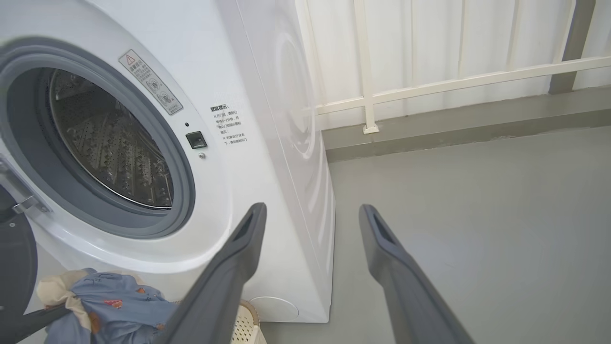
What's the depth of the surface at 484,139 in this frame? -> 956 mm
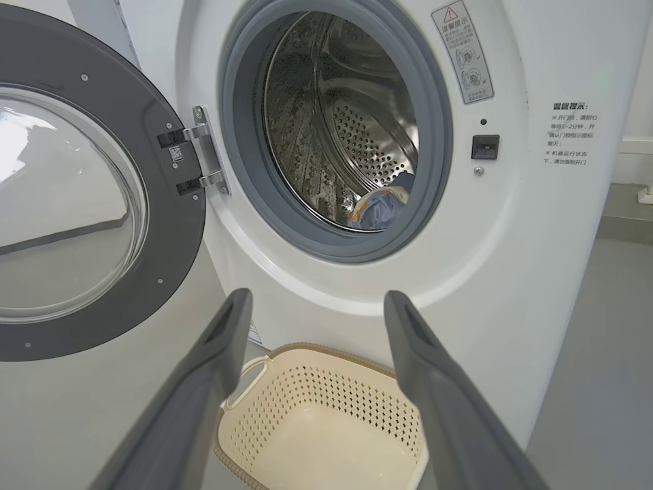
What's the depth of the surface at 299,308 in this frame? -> 551 mm
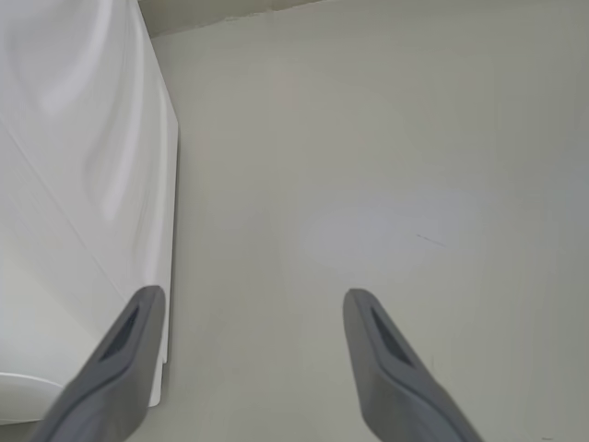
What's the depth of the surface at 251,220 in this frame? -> 516 mm
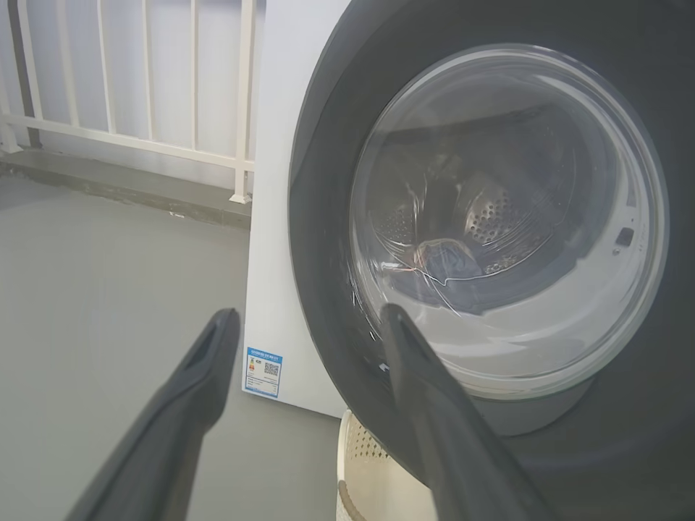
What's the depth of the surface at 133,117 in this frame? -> 1124 mm
